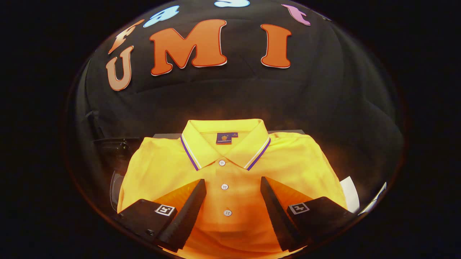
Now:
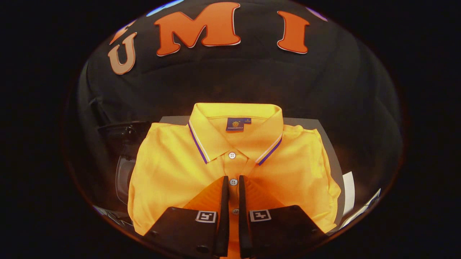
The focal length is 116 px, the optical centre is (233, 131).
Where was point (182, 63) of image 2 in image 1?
[174, 83]
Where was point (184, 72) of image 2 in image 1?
[177, 93]
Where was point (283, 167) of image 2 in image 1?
[269, 171]
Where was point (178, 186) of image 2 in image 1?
[168, 191]
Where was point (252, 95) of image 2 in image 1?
[241, 113]
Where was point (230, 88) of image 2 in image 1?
[219, 107]
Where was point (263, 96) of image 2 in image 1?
[251, 114]
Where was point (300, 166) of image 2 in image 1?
[286, 169]
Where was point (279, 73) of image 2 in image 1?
[264, 90]
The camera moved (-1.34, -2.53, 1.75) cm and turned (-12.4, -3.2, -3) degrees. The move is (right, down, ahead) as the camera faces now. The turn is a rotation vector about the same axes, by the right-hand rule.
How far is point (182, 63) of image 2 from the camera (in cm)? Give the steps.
In image 1: (174, 83)
Lens distortion: too large to triangulate
Estimated depth ~ 39.6 cm
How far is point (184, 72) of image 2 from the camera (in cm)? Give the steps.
In image 1: (177, 93)
Lens distortion: too large to triangulate
Estimated depth ~ 44.2 cm
